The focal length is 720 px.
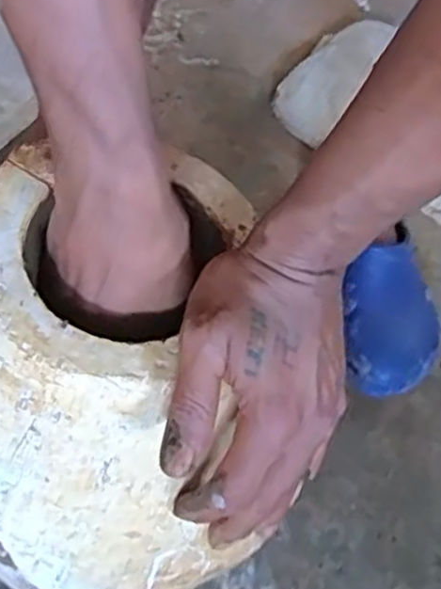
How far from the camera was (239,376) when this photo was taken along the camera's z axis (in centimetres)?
35.2

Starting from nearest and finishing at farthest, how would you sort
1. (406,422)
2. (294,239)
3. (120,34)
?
(120,34)
(294,239)
(406,422)

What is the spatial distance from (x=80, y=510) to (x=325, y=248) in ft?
0.619

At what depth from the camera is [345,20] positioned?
3.457ft

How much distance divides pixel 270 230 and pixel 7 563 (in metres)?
0.230

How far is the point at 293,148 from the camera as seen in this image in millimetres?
915

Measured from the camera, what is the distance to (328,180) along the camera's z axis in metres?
0.322

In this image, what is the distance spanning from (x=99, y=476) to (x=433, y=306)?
0.503m

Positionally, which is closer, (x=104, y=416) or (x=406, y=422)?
(x=104, y=416)

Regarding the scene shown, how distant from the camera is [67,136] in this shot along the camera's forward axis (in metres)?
0.331

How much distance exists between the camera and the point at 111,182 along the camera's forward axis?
0.337 m

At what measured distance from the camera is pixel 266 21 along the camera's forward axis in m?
1.042

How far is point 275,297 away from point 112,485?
0.435 feet

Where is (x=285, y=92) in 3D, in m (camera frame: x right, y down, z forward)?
(0.085, -0.266, 0.934)

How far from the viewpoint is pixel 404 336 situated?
77.4 cm

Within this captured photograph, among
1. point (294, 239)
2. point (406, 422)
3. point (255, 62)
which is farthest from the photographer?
point (255, 62)

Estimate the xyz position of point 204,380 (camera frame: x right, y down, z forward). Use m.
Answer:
(-0.009, 0.039, 0.349)

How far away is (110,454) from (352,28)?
2.743ft

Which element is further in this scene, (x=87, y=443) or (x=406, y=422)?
(x=406, y=422)

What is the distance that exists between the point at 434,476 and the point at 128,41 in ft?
1.868

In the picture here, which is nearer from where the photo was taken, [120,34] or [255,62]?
[120,34]

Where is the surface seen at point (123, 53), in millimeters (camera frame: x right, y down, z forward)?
(-43, -109, 311)

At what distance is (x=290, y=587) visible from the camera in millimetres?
661
